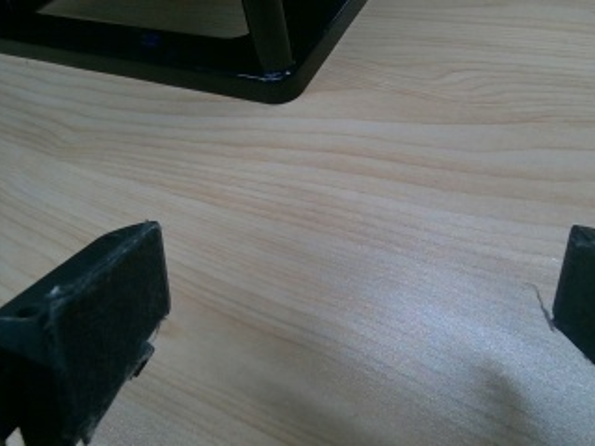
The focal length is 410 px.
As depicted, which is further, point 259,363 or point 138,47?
point 138,47

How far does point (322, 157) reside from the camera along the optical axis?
0.167 m

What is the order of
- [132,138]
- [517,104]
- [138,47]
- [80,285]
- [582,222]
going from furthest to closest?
[138,47], [132,138], [517,104], [582,222], [80,285]

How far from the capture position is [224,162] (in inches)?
6.84

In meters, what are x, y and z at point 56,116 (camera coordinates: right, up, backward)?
(-0.122, 0.054, -0.213)

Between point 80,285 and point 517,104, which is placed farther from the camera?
point 517,104

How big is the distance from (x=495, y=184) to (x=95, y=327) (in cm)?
13.5

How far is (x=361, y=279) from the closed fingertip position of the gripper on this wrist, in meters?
0.023

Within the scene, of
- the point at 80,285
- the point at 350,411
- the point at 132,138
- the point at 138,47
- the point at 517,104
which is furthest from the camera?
the point at 138,47

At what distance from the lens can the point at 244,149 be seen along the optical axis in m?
0.177

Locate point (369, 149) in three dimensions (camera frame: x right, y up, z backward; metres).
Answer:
(0.030, 0.030, -0.165)

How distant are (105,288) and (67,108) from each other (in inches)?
7.24

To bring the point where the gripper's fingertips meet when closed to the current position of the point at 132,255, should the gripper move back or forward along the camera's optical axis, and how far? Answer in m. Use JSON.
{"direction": "back", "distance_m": 0.033}

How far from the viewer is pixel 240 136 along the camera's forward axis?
0.182m

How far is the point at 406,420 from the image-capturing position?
0.105 m

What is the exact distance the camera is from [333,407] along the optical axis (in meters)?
0.109

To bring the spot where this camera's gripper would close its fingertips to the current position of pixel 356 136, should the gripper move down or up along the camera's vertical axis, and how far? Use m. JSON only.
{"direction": "up", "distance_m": 0.043}

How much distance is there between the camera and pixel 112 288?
0.235 ft

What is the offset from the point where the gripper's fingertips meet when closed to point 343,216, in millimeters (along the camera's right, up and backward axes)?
(0, 9, -36)

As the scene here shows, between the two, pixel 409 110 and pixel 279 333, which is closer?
pixel 279 333

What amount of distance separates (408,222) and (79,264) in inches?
4.10

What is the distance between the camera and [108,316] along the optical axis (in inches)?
2.76

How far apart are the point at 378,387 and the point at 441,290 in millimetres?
36

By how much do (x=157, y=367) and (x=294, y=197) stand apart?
0.244ft

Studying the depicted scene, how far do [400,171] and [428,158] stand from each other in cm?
1.3

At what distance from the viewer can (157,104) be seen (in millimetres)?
206

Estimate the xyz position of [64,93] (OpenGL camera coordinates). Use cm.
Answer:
(-12.5, 7.0, -22.5)
